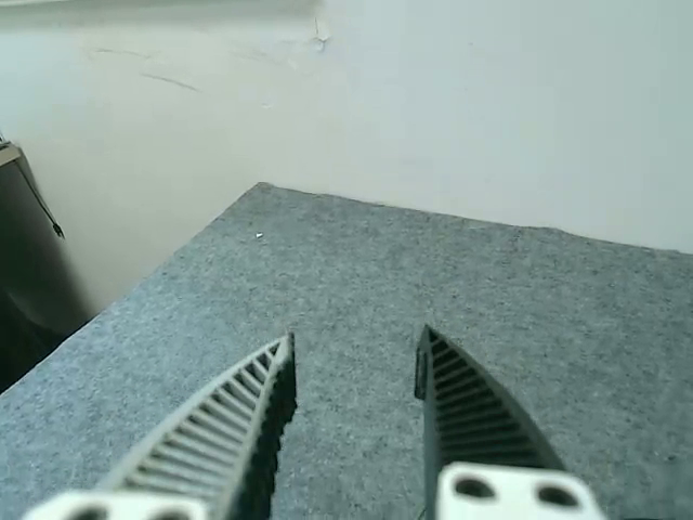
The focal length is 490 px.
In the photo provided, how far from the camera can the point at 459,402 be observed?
0.099 metres

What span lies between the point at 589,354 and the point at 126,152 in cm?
69.4

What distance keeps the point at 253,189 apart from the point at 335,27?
9.68 inches

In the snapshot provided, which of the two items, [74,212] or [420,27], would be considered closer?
[420,27]

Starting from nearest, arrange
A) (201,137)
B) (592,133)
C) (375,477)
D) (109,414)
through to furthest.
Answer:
(375,477) → (109,414) → (592,133) → (201,137)

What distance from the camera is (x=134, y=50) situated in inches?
24.56

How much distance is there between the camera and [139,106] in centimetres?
68.2

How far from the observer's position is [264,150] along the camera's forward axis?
0.620 metres

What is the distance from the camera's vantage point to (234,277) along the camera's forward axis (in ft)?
1.664

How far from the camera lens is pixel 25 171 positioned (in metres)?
0.953

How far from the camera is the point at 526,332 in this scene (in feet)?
1.306

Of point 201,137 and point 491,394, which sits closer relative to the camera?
point 491,394

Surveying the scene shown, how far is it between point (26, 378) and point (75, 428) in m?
0.088

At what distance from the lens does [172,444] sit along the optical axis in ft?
0.283

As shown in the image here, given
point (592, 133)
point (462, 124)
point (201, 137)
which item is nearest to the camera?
point (592, 133)

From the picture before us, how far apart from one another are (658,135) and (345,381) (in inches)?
12.82

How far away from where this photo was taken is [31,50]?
719mm

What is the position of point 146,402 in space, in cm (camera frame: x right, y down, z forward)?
(-15.8, 11.3, 39.2)

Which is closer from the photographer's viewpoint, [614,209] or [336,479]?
[336,479]

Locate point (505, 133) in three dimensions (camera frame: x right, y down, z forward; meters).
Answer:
(0.152, -0.120, 0.463)

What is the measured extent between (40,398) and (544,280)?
44.6 cm

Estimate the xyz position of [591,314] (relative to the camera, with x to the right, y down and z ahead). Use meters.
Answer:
(0.205, 0.044, 0.406)

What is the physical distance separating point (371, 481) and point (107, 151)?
0.686 m
